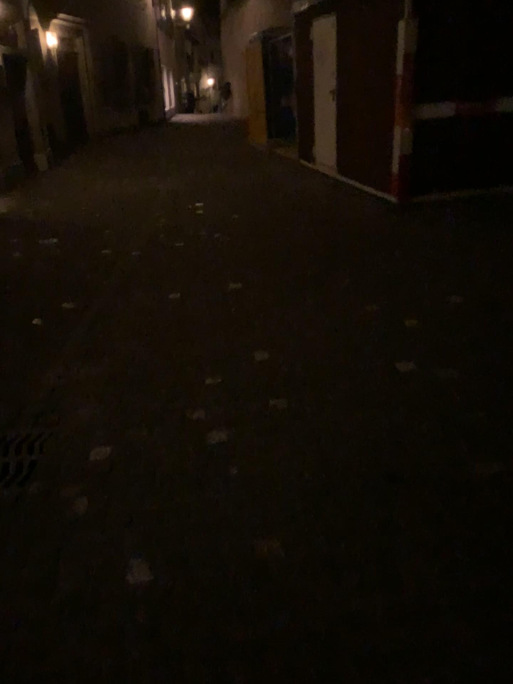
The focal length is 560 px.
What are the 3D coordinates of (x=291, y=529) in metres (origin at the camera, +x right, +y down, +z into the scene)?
(0.13, 0.68, 1.99)

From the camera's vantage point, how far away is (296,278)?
4.56 meters

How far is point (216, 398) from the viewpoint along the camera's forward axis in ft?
9.60

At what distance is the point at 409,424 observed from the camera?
8.46ft

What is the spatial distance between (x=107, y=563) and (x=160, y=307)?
248 cm

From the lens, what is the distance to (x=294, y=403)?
283 cm

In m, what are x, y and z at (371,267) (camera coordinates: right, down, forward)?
(0.98, -0.57, 4.75)

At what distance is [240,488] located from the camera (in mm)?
2221

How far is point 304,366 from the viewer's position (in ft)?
10.5

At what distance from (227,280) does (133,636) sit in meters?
3.24

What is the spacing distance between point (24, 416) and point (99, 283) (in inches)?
82.0

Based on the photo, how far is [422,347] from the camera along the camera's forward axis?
130 inches

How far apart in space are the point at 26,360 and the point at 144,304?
41.1 inches

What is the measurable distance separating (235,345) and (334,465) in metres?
1.35

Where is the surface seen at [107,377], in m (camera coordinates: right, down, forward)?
(-0.85, 0.24, 3.22)

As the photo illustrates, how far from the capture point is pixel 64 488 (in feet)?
7.48

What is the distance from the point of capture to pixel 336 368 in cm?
314
